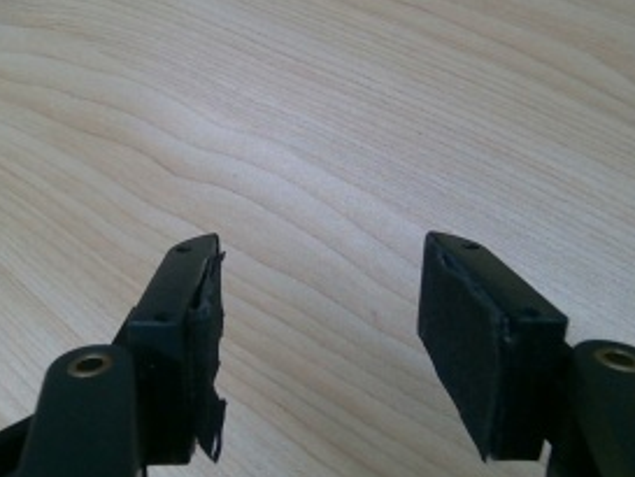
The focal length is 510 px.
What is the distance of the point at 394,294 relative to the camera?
174 mm

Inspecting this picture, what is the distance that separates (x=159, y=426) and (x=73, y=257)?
13.7 centimetres

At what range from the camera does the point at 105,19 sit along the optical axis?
23.6cm

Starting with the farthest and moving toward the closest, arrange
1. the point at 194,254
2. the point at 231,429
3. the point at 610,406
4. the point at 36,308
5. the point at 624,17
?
1. the point at 624,17
2. the point at 36,308
3. the point at 231,429
4. the point at 194,254
5. the point at 610,406

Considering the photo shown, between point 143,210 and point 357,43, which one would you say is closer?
point 143,210

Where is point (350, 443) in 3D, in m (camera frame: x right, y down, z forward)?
(0.010, 0.063, 0.156)

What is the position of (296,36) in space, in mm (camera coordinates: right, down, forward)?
(-10, -89, 221)

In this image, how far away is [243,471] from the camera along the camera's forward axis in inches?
6.08

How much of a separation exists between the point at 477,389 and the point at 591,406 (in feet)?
0.062

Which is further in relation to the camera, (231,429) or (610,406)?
(231,429)

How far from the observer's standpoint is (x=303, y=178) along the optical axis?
0.194m

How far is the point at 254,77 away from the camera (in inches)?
8.43

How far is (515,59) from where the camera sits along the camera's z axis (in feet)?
0.680

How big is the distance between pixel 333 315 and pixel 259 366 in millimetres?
30

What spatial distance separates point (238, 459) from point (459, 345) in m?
0.098

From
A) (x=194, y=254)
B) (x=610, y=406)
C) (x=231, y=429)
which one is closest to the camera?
(x=610, y=406)

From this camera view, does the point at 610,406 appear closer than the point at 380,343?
Yes

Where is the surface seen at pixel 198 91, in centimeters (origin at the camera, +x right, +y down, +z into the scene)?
(-5.1, -6.3, 21.4)

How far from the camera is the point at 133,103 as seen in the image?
0.214 m

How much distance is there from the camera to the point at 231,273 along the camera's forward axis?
181 mm

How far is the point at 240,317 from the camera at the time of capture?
0.174 meters

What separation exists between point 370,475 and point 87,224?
13.7cm

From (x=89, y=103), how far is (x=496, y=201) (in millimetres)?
174
